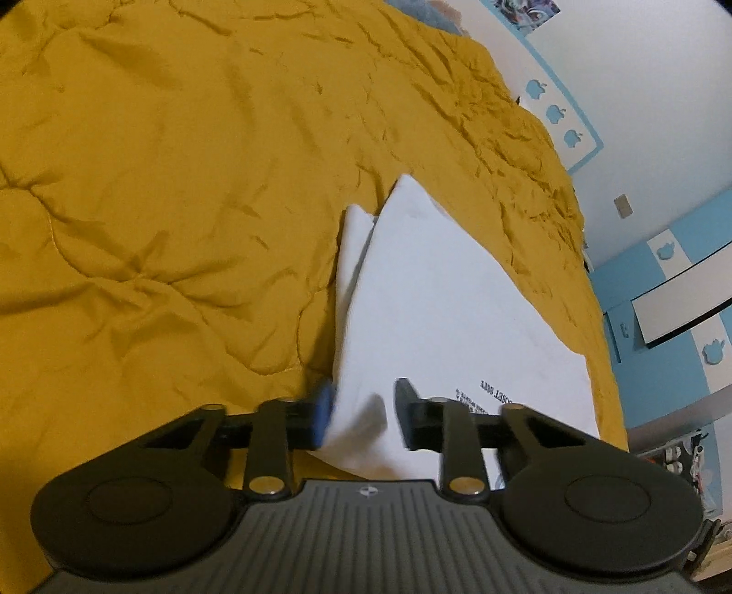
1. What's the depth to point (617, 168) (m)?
Around 1.482m
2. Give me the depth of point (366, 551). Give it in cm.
Around 4.5cm
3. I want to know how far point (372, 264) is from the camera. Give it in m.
Around 0.244m
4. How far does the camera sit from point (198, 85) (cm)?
Around 22.1cm
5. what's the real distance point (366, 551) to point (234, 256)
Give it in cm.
Around 17.9cm
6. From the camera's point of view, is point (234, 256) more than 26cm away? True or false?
False
